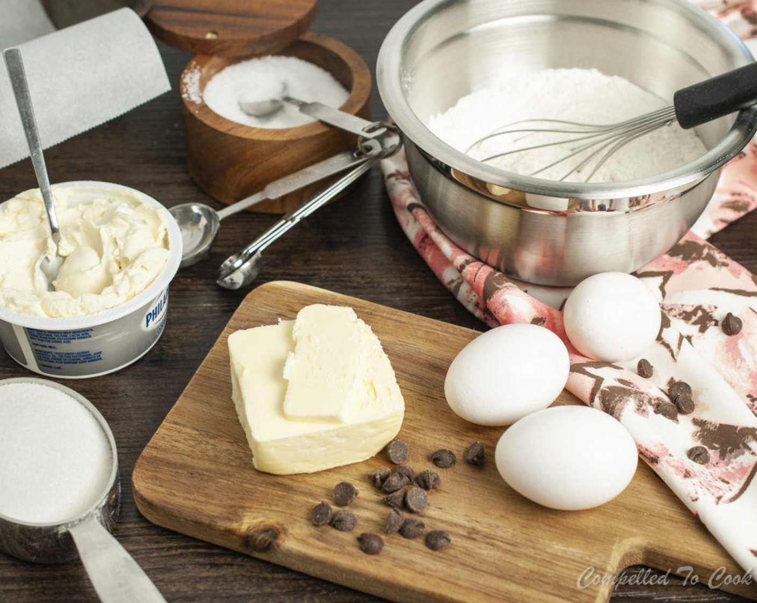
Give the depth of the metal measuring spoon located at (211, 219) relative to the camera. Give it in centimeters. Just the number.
65.7

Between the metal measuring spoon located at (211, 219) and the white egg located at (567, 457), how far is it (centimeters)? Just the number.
23.6

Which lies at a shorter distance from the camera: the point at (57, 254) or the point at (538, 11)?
point at (57, 254)

